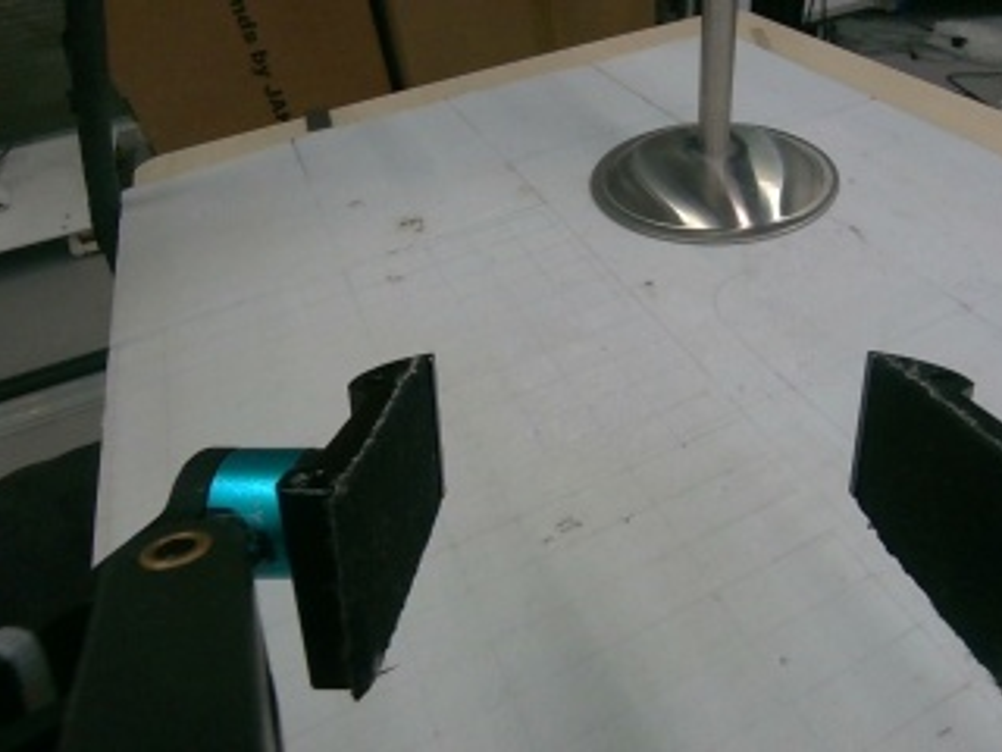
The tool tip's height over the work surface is 12.3 centimeters.
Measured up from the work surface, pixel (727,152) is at 1.9 centimeters.
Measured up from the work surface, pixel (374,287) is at 0.0 centimeters.
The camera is 20.5 centimeters above the work surface.
